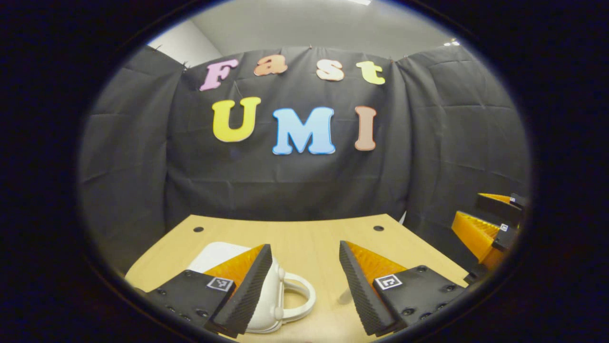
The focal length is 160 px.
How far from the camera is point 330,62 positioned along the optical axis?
0.791 meters

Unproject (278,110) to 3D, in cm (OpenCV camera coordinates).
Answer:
(-16.7, -48.8, 90.2)

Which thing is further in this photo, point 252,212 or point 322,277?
point 252,212

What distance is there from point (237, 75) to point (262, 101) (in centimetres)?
38.6

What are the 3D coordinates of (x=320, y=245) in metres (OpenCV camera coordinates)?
(0.075, 0.342, 0.597)

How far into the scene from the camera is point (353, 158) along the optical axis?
1.004 m

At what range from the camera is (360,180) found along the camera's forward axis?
1.038 meters

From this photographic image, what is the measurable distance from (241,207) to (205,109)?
900 millimetres

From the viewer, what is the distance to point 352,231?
2.319 feet

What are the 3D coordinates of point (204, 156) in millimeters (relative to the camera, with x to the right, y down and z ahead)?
(-733, -160, 945)

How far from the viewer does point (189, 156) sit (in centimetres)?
93.7

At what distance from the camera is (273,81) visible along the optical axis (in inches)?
34.54

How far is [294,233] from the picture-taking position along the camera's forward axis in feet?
2.288

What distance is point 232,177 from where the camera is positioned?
98.5 cm

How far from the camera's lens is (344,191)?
1.060 metres

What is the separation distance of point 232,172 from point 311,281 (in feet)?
2.939

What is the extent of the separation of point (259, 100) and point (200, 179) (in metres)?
0.785

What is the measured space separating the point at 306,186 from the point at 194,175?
0.874m

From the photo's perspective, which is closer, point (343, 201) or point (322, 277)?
point (322, 277)

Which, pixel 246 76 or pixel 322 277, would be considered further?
pixel 246 76

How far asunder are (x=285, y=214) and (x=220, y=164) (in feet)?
2.050
